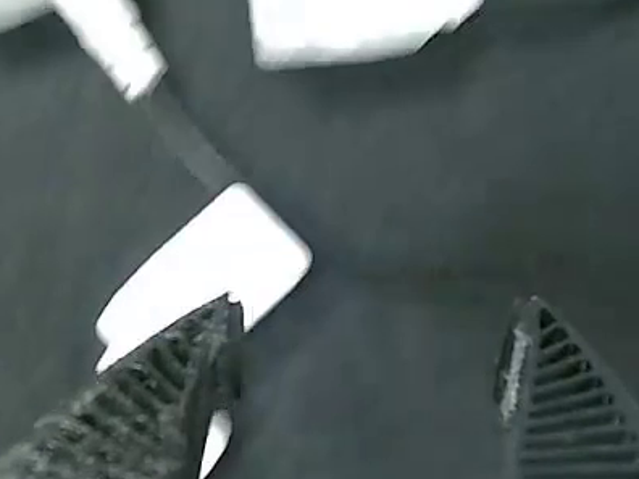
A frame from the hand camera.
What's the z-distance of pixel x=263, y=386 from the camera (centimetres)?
Around 20.3 centimetres.
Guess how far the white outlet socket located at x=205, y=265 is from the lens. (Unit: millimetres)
184 millimetres, roughly.
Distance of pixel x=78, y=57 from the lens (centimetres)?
I'd estimate 20.5 centimetres.
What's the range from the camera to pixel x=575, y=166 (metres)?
Looks like 0.204 metres.
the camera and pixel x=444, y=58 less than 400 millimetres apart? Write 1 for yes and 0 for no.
1
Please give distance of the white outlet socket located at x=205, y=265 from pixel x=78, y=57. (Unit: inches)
Looks like 2.9 inches.
